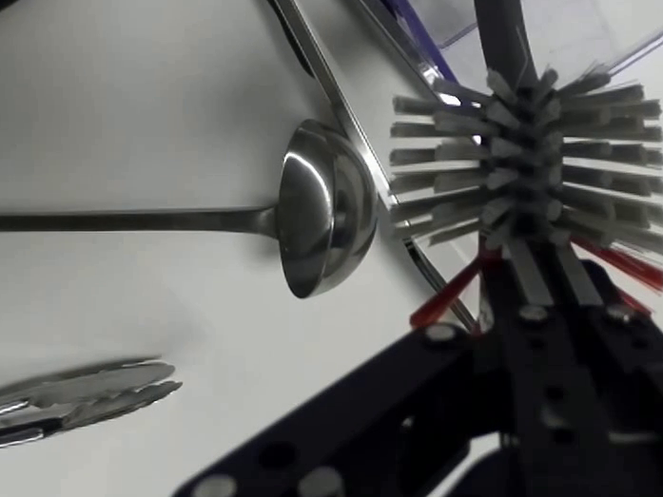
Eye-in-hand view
Q: Is the brush near (527, 157) further away from the camera than the point at (212, 273)?
A: no
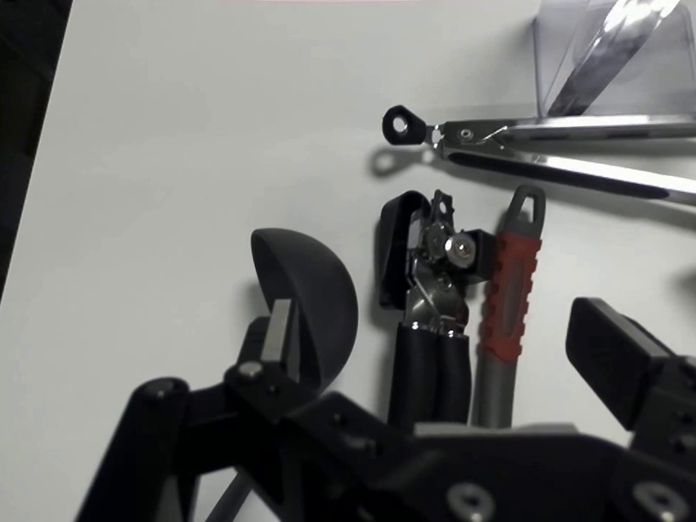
Q: Is the black-handled can opener near (432, 304) further away from the camera than the black ladle near (323, 290)?
A: yes
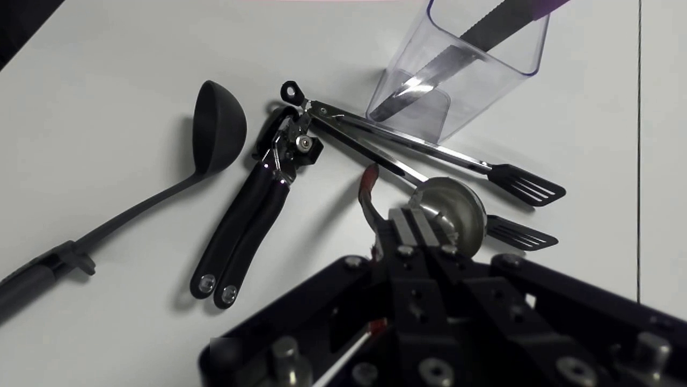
Q: Is the point at (641, 123) further away from the camera than the steel ladle near (451, 210)?
A: yes
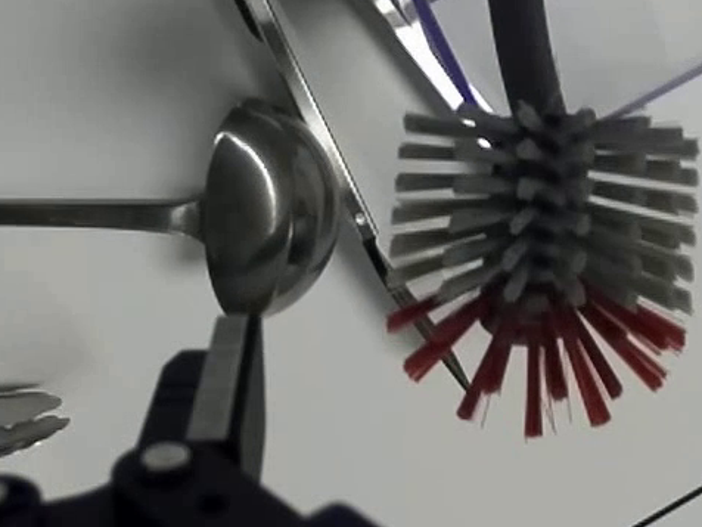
Q: Is the point at (62, 300) further away from the camera than the point at (475, 439)?
A: no
